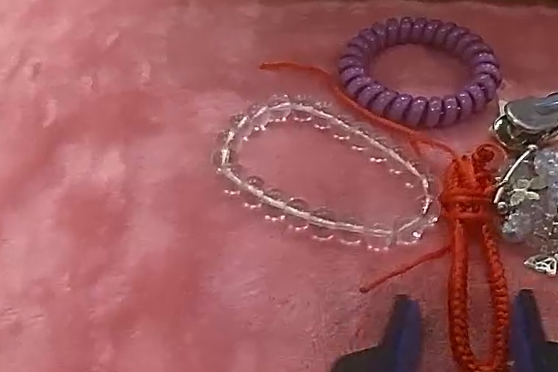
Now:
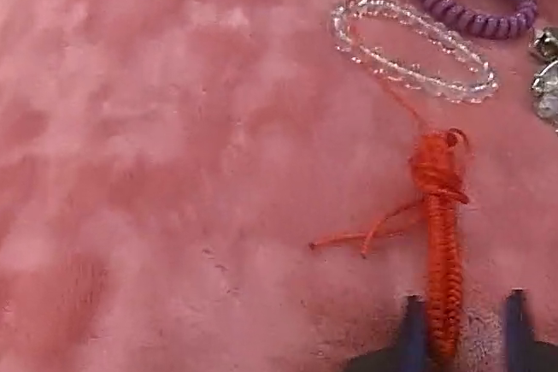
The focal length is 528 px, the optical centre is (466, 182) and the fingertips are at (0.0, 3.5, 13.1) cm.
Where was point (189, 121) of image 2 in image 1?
[54, 331]
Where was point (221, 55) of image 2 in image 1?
[86, 227]
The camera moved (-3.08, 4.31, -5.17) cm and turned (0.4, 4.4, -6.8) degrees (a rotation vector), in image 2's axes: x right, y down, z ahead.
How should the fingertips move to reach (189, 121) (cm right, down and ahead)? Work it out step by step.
Same point in image 1: (54, 331)
Lens distortion: too large to triangulate
Depth by eye ≈ 13.9 cm
Right of the camera ≈ -8.2 cm
Down from the camera ≈ -1.8 cm
From the fingertips = (right, down, depth) − fingertips = (-8.2, -1.8, 13.9) − (0.0, 3.5, 13.1) = (-8.2, -5.3, 0.8) cm
Between the fingers? no
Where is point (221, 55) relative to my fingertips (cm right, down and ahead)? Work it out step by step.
Same point in image 1: (86, 227)
Lens distortion: too large to triangulate
Depth by eye ≈ 16.0 cm
Right of the camera ≈ -8.2 cm
Down from the camera ≈ -4.3 cm
From the fingertips = (right, down, depth) − fingertips = (-8.2, -4.3, 16.0) − (0.0, 3.5, 13.1) = (-8.2, -7.8, 2.9) cm
Between the fingers? no
